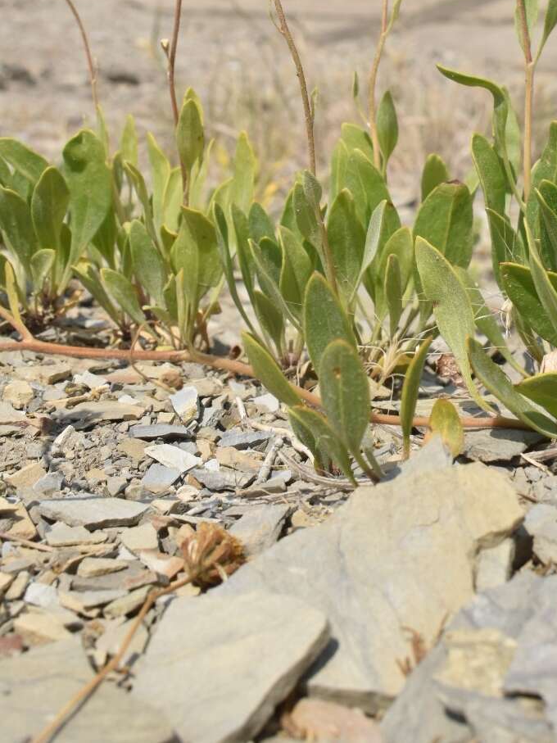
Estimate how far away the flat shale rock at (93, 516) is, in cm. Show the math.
Edge pixels: (37, 509), (147, 509)
Physical size ≈ 2.4 cm
Size in pixels = 147 - 37 = 110 px
Focal length ≈ 3210 px
Depth = focal length × physical size / size in pixels = 3210 × 2.4 / 110 = 70.0 cm
